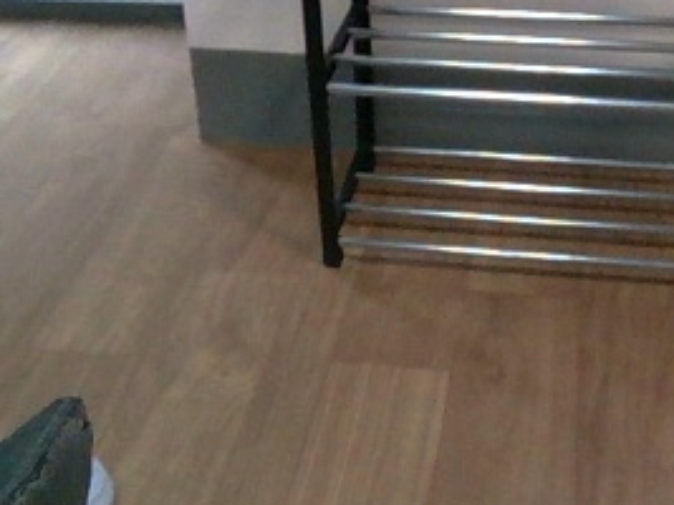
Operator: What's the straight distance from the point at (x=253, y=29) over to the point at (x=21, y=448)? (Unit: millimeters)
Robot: 1081 millimetres
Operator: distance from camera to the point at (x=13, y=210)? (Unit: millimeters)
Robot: 1081 millimetres
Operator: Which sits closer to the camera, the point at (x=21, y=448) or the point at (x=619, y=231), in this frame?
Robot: the point at (x=21, y=448)
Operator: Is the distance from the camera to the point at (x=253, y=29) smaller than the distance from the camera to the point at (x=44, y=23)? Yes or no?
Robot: yes
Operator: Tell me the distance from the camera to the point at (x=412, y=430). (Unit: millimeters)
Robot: 791 millimetres
